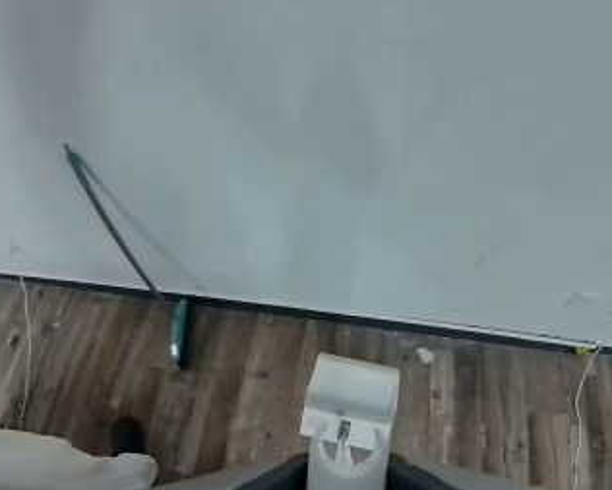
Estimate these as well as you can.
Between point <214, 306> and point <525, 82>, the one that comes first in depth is point <525, 82>.
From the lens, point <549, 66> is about 0.331 metres away.
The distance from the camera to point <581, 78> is 0.317 metres.
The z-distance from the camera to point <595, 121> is 0.348 metres.
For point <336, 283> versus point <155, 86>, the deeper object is point <336, 283>.
